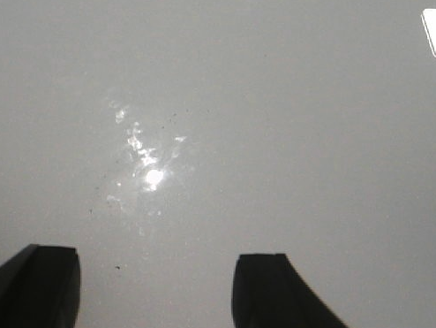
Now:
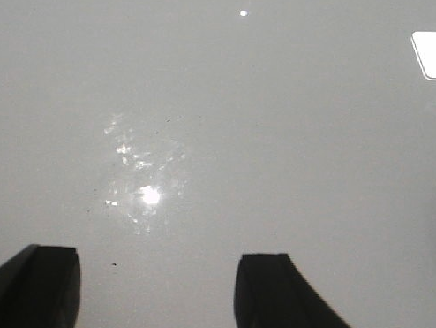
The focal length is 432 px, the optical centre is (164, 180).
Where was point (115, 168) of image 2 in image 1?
[118, 164]
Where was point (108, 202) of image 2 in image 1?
[110, 200]
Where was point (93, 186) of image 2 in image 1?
[96, 182]
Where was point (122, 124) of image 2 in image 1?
[127, 117]
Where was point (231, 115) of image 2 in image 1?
[240, 109]
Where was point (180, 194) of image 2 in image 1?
[185, 192]
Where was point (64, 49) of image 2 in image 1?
[70, 37]
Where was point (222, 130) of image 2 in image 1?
[230, 125]
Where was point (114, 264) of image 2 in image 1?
[114, 264]
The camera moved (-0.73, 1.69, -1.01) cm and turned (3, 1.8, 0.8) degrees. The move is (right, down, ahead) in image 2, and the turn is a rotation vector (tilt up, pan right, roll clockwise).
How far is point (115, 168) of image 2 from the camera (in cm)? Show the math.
Match in image 1: (118, 164)
Lens distortion: small
Corrected for the turn = (118, 164) rotated by (-3, -1.8, -0.8) degrees = (104, 187)
Shift in y = 187 - 168 = 19 px
Pixels from centre = 187 - 180 = 7 px
Depth = (focal length * move down - pixels from centre * move ahead) / shift = (432 * 1.69 - 7 * (-1.01)) / 19 = (730.08 - (-7.07)) / 19 = 737.15 / 19 = 38.8 cm
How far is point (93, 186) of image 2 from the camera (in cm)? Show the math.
Match in image 1: (96, 182)
Lens distortion: small
Corrected for the turn = (96, 182) rotated by (-3, -1.8, -0.8) degrees = (82, 206)
Shift in y = 206 - 186 = 20 px
Pixels from centre = 206 - 180 = 26 px
Depth = (focal length * move down - pixels from centre * move ahead) / shift = (432 * 1.69 - 26 * (-1.01)) / 20 = (730.08 - (-26.26)) / 20 = 756.34 / 20 = 37.8 cm
